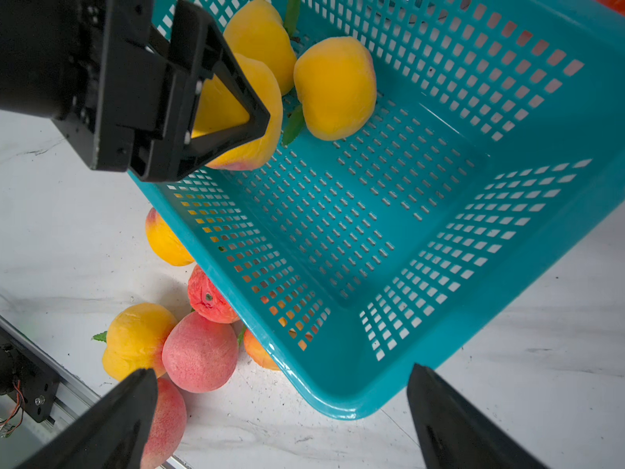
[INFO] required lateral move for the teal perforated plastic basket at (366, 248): right
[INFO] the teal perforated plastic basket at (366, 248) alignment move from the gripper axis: right 8.4 cm, then down 4.2 cm
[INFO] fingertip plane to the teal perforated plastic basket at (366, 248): 17.0 cm
